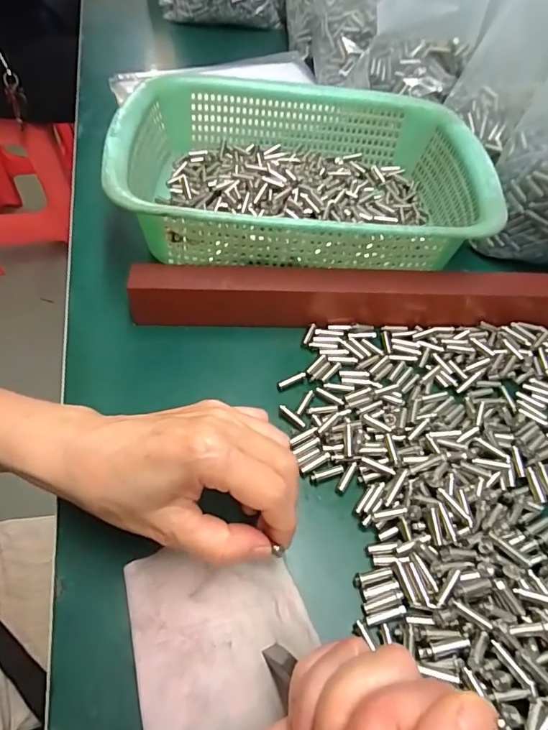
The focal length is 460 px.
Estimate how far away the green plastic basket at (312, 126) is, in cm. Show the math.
Edges: (100, 171), (498, 178)
Actual size ≈ 34.6 cm
Size in the image = √((498 - 100)² + (178 - 171)²) = 398 px
Distance from the camera = focal length · actual size / size in the image = 460 · 34.6 / 398 = 40.0 cm
